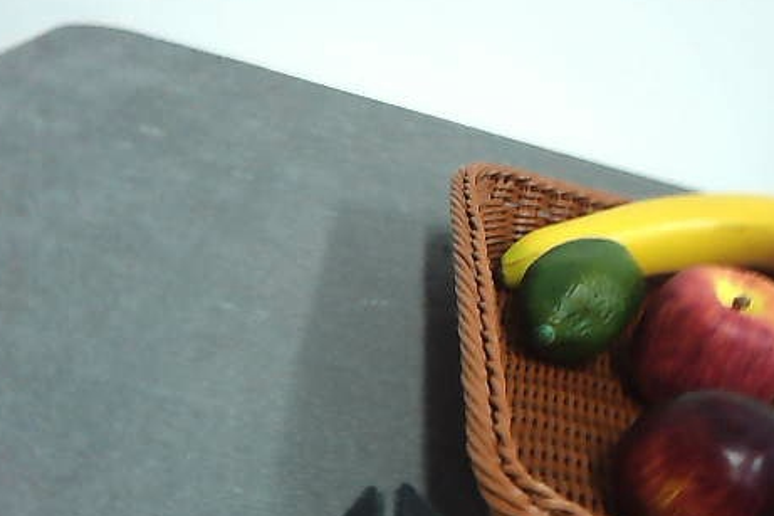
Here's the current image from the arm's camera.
If the robot kept only the left half of the image, would the dark maroon plum still be visible?
[A] yes
[B] no

[B]

If a right-to-left scan line sweeps across the photo, does it pass the gripper before or after the dark maroon plum?
[A] before
[B] after

[B]

From the camera's view, to sweep the red-and-yellow apple away from the gripper, do you sweep to the left?
[A] yes
[B] no

[B]

